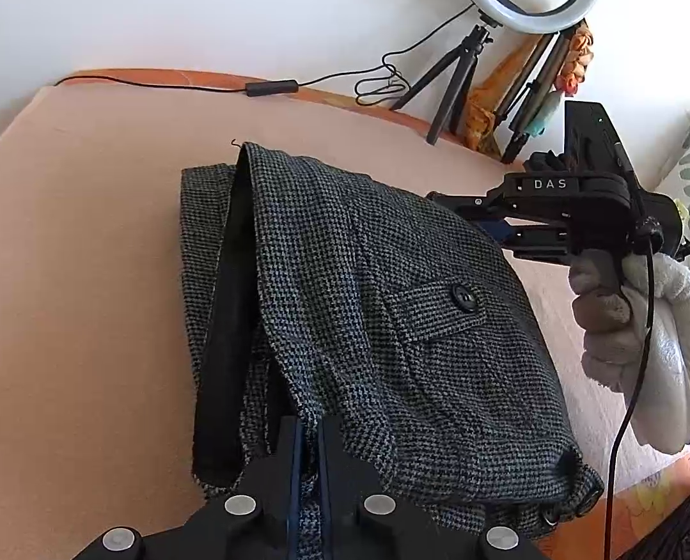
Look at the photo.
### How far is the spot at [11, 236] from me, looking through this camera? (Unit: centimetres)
19.8cm

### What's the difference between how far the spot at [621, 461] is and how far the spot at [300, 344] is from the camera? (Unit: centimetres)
10.1cm

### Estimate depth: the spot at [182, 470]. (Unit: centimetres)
15.2cm

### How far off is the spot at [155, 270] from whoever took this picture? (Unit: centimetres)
22.3cm

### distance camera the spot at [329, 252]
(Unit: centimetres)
18.3cm

